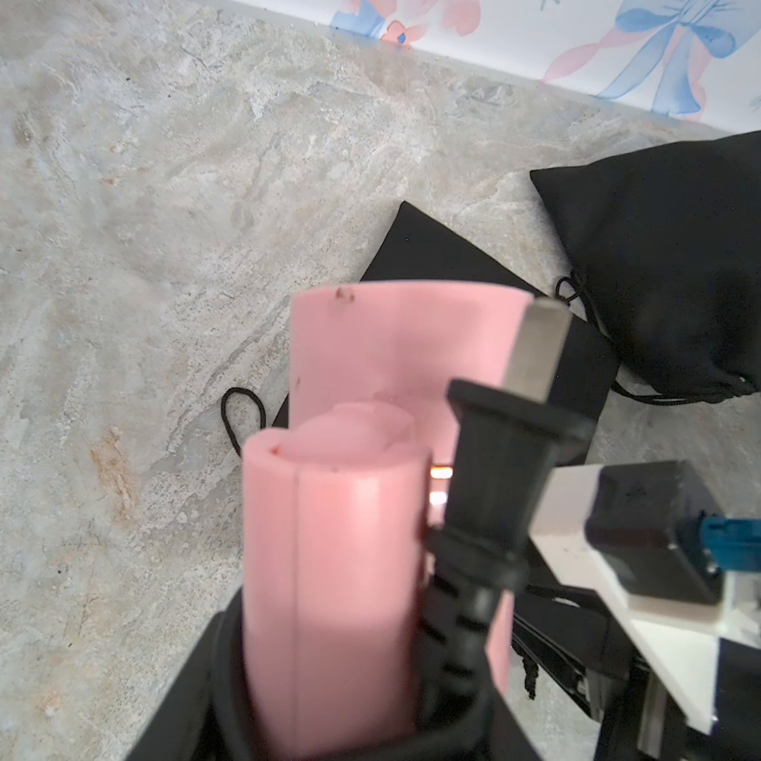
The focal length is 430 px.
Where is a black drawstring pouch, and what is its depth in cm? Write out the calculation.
Pixel: (684, 226)
Edge pixels: (651, 148), (748, 394)
Apparent size = √((748 − 651)² + (394 − 148)²) = 264 px
True size ≈ 19.2 cm
Depth = focal length × true size / apparent size = 430 × 19.2 / 264 = 31.3 cm
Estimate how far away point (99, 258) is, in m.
0.297
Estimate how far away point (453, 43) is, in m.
0.435
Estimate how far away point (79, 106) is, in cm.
33.1
